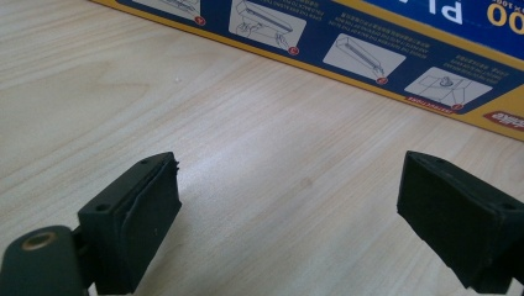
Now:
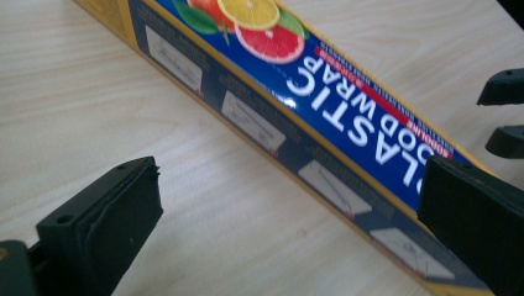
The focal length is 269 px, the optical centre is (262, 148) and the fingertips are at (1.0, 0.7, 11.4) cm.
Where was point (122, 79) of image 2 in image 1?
[81, 45]
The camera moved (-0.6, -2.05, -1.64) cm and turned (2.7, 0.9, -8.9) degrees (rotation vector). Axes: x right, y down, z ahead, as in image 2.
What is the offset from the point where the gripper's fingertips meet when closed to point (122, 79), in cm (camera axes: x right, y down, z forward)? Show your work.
Match in image 1: (81, 45)
Lens distortion: small
Without the rotation = (81, 45) rotated by (-2.7, -0.9, 8.9) degrees = (95, 32)
Disparity in y = 32 - 79 = -47 px
Pixels from centre = 32 - 148 = -116 px
Depth = (focal length · move down - pixels from centre · move ahead) / disparity = (269 · (-2.05) - (-116) · (-1.64)) / (-47) = (-551.45 - 190.24) / (-47) = -741.69 / (-47) = 15.8 cm
Right of the camera = (x - centre x) · depth / focal length = (122 - 262) · 15.8 / 269 = -8.2 cm
Down from the camera = (y - centre y) · depth / focal length = (79 - 148) · 15.8 / 269 = -4.1 cm
Offset = (right, down, depth) - fingertips = (-8.2, -4.1, 15.8) - (1.0, 0.7, 11.4) = (-9.2, -4.8, 4.4) cm
Is that point where the fingertips would close? no
